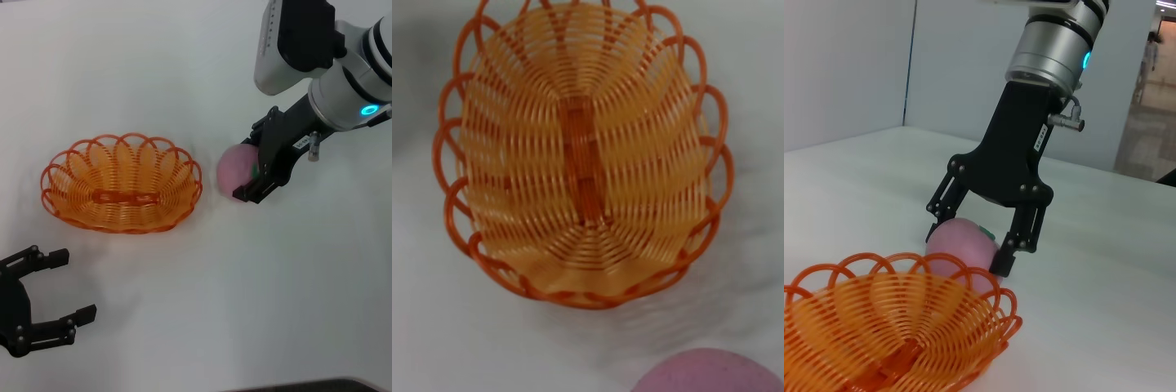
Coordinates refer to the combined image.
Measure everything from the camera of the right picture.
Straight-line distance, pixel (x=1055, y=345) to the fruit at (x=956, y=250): 3.5 in.
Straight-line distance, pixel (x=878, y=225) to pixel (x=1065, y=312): 7.4 in.
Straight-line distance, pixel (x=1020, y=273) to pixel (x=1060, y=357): 4.1 in.
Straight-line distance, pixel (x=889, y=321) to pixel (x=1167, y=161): 104.2 in.
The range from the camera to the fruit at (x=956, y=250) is 13.5 in.
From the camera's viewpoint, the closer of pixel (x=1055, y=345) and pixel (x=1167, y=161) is pixel (x=1055, y=345).
